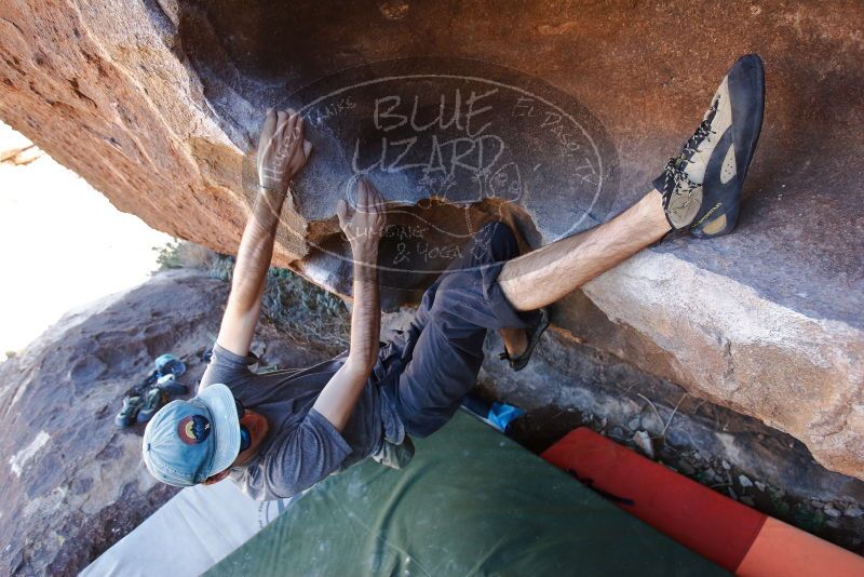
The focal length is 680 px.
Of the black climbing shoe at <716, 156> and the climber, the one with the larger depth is the climber.
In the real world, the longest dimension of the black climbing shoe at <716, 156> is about 270mm.
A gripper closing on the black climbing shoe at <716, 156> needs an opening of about 97mm.
